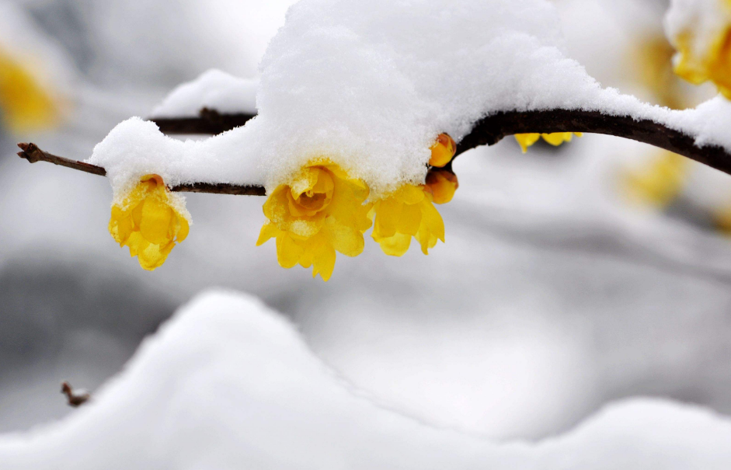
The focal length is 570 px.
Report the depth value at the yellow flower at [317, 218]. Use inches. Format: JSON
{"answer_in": 5.0}
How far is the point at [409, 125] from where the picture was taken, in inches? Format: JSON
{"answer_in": 5.3}
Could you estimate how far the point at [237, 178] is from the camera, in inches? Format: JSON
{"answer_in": 5.1}
